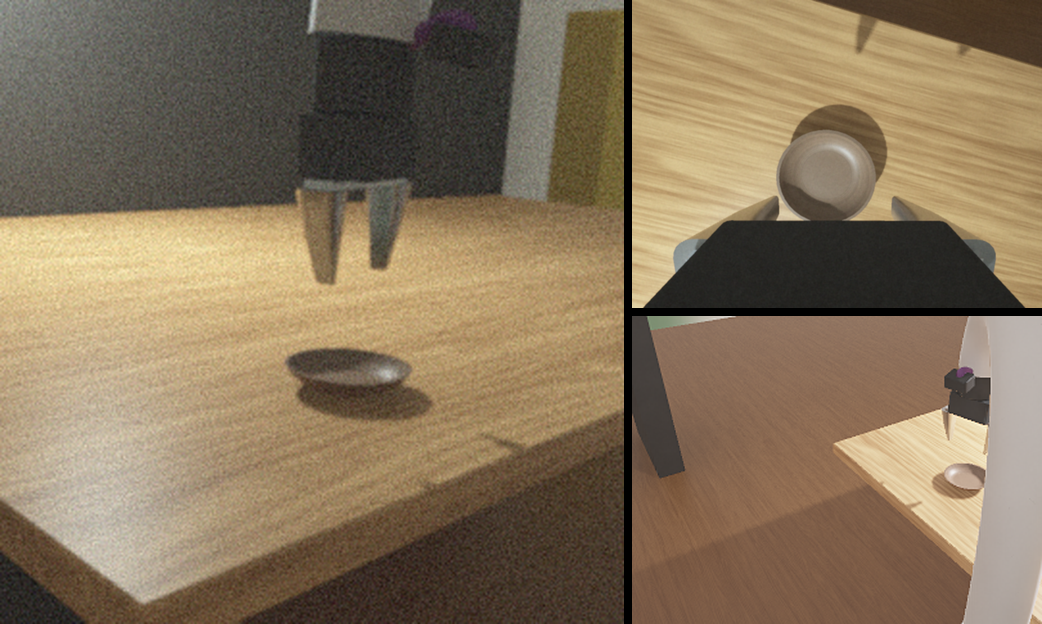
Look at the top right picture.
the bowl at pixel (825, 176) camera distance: 24 cm
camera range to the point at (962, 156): 24 cm
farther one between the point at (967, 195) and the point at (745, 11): the point at (967, 195)
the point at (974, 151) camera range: 24 cm
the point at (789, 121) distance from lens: 24 cm
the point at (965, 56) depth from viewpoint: 22 cm
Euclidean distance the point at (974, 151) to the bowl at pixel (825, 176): 16 cm
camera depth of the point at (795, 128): 24 cm
